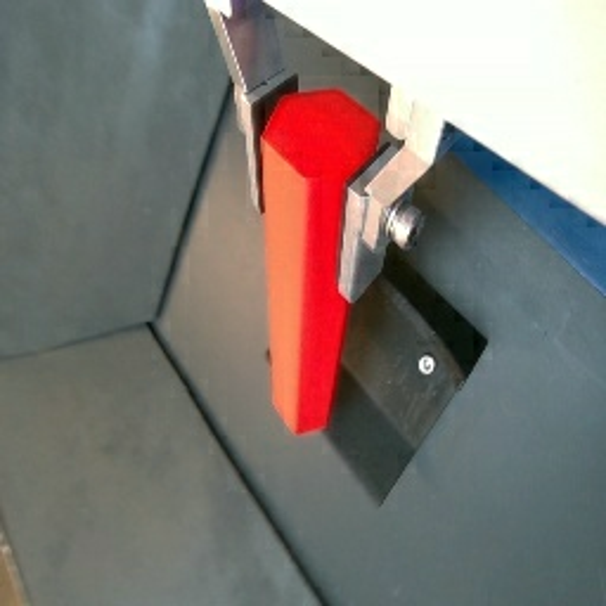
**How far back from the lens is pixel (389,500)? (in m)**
0.286 m

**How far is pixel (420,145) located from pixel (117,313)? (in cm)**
40.9 cm

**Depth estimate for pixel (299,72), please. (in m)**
0.298 m

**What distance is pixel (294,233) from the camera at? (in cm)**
12.8 cm

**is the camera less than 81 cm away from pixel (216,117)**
yes

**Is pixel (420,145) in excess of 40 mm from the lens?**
yes

